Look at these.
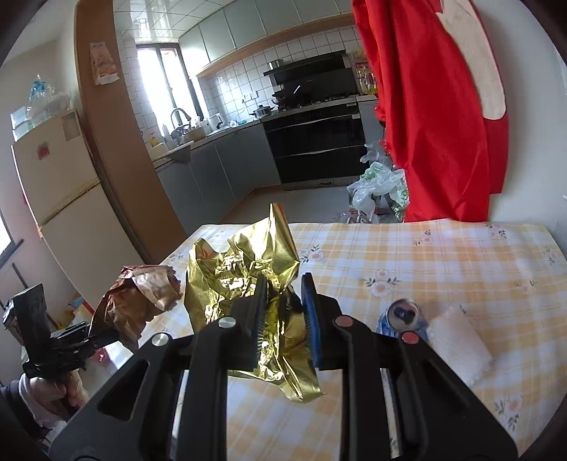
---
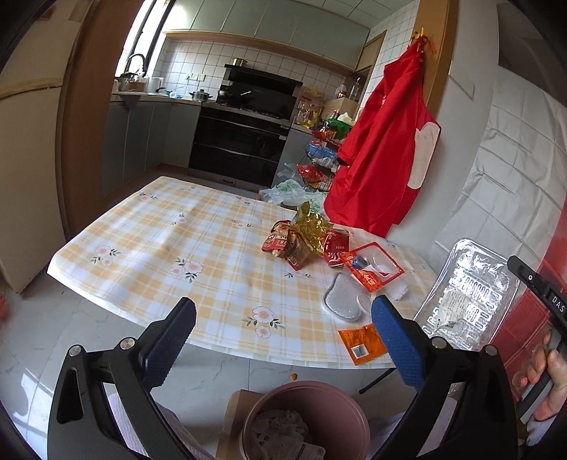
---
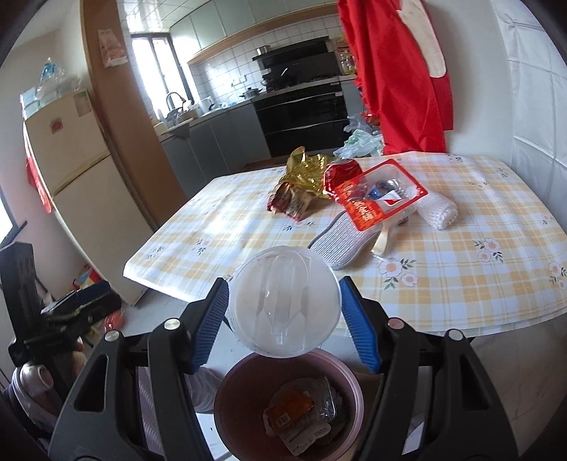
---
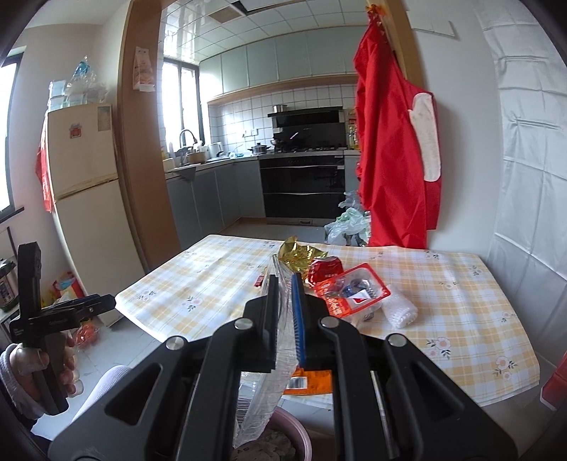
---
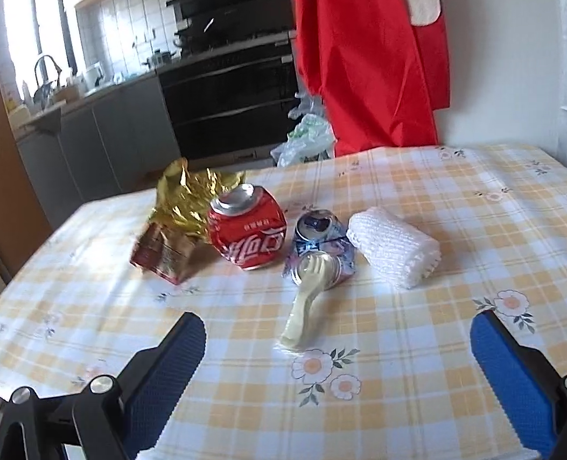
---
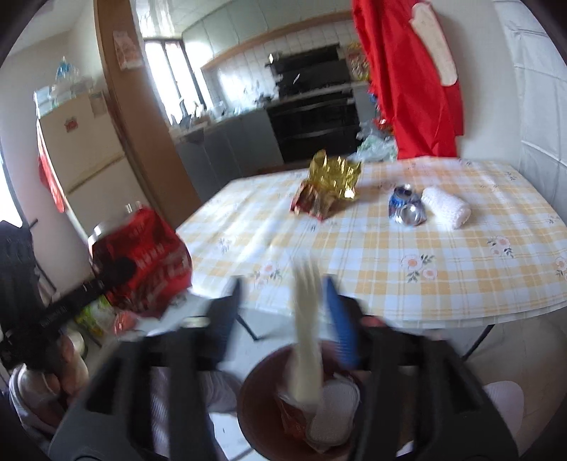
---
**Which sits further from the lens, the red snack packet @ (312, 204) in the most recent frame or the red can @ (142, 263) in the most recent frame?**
red snack packet

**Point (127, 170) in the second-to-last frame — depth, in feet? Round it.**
7

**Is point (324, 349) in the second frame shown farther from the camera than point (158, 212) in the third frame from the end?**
nope

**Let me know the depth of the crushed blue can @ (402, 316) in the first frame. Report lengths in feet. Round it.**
1

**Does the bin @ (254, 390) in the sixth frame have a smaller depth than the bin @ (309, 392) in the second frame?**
yep

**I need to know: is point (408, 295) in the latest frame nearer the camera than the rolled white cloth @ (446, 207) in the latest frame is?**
yep

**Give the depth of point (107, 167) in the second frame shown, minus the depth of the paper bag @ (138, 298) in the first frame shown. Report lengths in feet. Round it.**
3

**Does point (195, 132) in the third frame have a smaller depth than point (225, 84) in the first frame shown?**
yep

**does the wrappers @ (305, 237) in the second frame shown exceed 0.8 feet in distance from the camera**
yep

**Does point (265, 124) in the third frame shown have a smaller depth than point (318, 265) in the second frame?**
nope

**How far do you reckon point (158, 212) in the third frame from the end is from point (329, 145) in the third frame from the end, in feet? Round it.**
6

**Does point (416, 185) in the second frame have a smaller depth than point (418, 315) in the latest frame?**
nope

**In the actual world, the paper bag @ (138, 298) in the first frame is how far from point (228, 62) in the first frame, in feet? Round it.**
9

